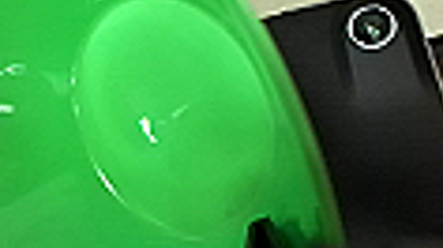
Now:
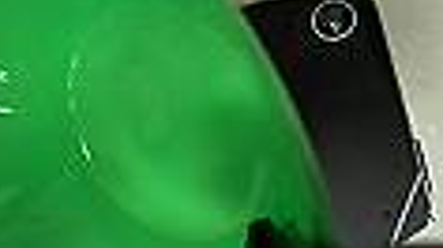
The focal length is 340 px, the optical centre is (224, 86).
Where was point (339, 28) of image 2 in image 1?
[377, 35]
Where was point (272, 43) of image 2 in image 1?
[306, 51]
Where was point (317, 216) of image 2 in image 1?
on the gripper
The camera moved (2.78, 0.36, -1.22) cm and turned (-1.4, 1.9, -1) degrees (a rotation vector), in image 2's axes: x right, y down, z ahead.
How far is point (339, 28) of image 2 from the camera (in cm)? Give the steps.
Match in image 1: (377, 35)
Lens distortion: small
Corrected for the turn = (377, 35) rotated by (1.4, -1.9, 1) degrees = (365, 30)
Parallax in x = 365 - 339 = 26 px
Pixels from centre = 365 - 224 = 141 px
Depth = (focal length · move right - pixels from centre · move ahead) / parallax = (340 · 2.78 - 141 · (-1.22)) / 26 = (945.2 - (-172.02)) / 26 = 1117.22 / 26 = 43.0 cm
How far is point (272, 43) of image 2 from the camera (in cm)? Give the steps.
Match in image 1: (306, 51)
Lens distortion: small
Corrected for the turn = (306, 51) rotated by (1.4, -1.9, 1) degrees = (295, 44)
Parallax in x = 295 - 272 = 23 px
Pixels from centre = 295 - 224 = 71 px
Depth = (focal length · move right - pixels from centre · move ahead) / parallax = (340 · 2.78 - 71 · (-1.22)) / 23 = (945.2 - (-86.62)) / 23 = 1031.82 / 23 = 44.9 cm
